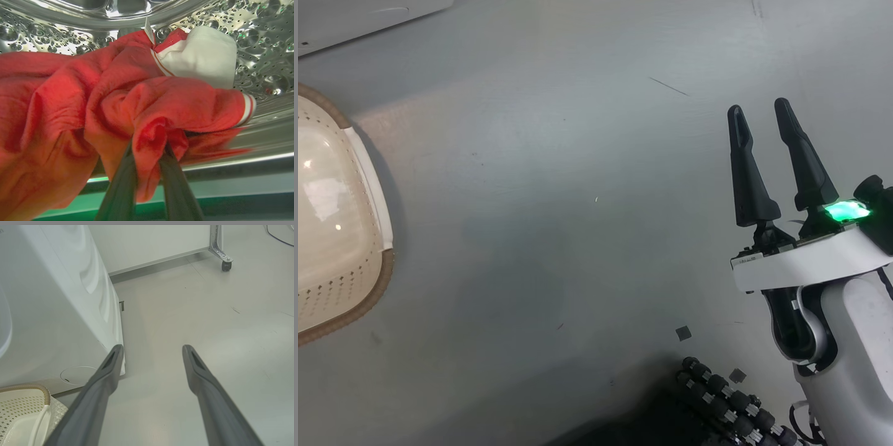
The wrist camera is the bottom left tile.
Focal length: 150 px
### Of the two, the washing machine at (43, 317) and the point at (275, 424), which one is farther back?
Probably the point at (275, 424).

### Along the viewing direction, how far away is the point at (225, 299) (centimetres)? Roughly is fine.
60 centimetres.

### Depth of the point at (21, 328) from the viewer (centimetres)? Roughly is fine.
Roughly 25 centimetres.

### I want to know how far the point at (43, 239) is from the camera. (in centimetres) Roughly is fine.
Maybe 20 centimetres.

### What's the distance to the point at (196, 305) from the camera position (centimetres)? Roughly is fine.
62 centimetres or so.

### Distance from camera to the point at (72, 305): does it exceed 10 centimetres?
Yes.

